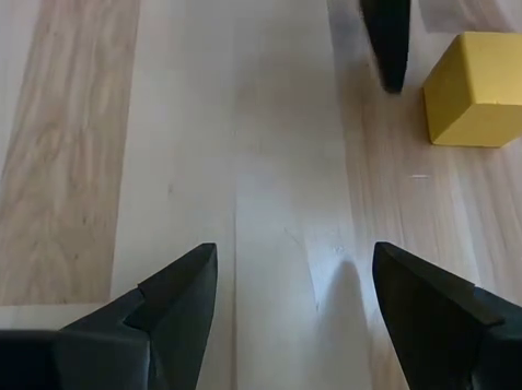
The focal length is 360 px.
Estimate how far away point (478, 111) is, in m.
0.122
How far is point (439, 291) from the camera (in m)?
0.072
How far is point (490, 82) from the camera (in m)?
0.119
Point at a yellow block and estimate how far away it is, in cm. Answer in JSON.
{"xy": [489, 91], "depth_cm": 11.8}
